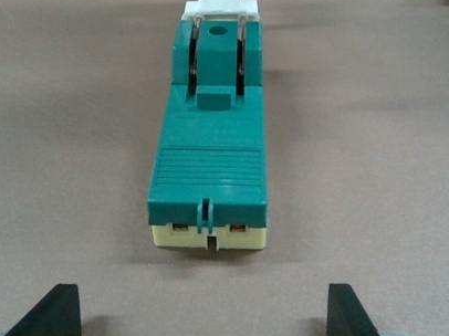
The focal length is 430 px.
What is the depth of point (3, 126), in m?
0.22
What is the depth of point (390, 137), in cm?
21.7
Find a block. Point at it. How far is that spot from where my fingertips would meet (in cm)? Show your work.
Where the fingertips would meet: at (204, 310), depth ≈ 16.4 cm
Block: at (208, 137), depth ≈ 17.3 cm
Ahead = object depth − fingertip depth = 17.3 − 16.4 = 0.9 cm
Right of the fingertips ≈ 0.1 cm
Down from the fingertips ≈ -6.7 cm
Straight-line distance = √(ahead² + right² + down²) = √(0.9² + 0.1² + (-6.7)²) = 6.8 cm
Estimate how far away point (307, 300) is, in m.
0.15
